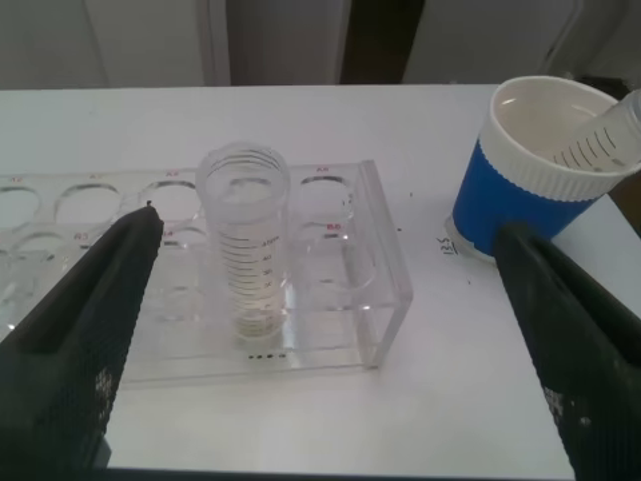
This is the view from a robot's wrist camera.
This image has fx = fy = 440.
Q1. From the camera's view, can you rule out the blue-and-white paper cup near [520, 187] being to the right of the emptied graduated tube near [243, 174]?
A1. No.

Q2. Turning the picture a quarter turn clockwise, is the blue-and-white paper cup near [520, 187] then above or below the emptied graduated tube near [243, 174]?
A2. Below.

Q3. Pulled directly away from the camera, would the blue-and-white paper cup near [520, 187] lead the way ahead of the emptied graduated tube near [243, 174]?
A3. Yes.

